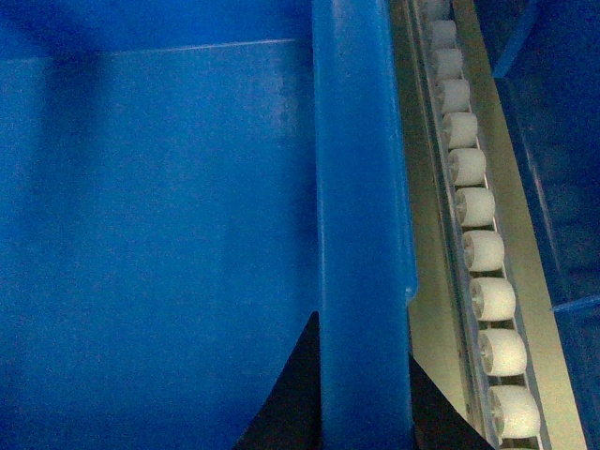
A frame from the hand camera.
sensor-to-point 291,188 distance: 25.1 cm.
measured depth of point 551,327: 24.7 cm.
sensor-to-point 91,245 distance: 25.2 cm.
